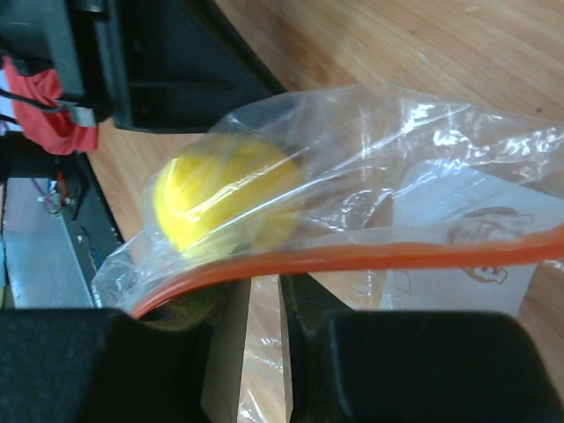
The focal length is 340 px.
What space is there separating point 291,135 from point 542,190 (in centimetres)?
11.2

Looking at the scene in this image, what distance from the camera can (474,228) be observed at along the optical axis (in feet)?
0.450

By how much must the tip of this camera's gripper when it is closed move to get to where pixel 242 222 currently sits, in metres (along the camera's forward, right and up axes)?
(0.016, -0.011, 0.013)

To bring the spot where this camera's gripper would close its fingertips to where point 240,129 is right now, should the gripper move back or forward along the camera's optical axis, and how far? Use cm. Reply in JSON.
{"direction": "forward", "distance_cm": 2.8}

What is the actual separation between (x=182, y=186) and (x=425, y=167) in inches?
4.39

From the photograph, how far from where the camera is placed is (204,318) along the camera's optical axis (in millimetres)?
73

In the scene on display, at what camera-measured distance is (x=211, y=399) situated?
67 millimetres

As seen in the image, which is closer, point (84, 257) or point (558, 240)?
point (558, 240)

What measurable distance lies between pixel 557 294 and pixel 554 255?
1.5 centimetres

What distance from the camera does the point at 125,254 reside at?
0.358 meters

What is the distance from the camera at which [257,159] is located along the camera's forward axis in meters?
0.172

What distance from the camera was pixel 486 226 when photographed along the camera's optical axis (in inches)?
5.28

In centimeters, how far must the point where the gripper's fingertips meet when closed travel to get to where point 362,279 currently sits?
5.6

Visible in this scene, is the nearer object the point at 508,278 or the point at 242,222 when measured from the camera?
the point at 508,278

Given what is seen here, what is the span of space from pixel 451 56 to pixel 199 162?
12.0 cm

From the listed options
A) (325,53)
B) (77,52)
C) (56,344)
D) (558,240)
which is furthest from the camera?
(325,53)

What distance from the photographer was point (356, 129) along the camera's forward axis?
170mm

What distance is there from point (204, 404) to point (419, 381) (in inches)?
1.98

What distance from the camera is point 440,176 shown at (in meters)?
0.145

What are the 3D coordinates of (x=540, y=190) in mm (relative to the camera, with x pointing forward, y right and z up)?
(122, 94, 7)

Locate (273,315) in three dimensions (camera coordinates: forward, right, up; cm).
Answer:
(21.7, -0.4, -6.7)

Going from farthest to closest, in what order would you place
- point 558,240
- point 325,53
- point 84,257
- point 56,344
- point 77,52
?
point 84,257 → point 325,53 → point 77,52 → point 558,240 → point 56,344

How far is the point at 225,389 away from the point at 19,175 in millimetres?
504

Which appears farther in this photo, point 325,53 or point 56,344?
point 325,53

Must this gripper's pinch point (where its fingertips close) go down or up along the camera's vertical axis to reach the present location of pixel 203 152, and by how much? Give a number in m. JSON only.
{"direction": "up", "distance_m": 0.047}

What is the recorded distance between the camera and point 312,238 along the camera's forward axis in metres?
0.177

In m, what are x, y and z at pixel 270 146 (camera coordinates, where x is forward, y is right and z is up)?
(0.178, -0.005, 0.032)
